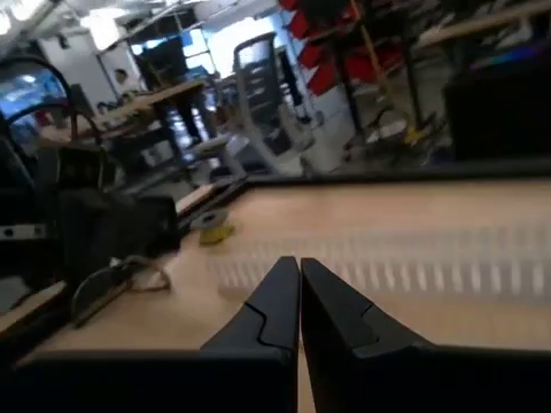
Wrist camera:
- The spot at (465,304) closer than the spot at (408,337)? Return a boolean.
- False
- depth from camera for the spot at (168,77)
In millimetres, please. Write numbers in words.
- Three thousand four hundred three millimetres
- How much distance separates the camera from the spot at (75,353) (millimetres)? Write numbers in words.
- Thirty-four millimetres
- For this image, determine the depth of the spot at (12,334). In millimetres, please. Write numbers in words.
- Four hundred eighty-one millimetres
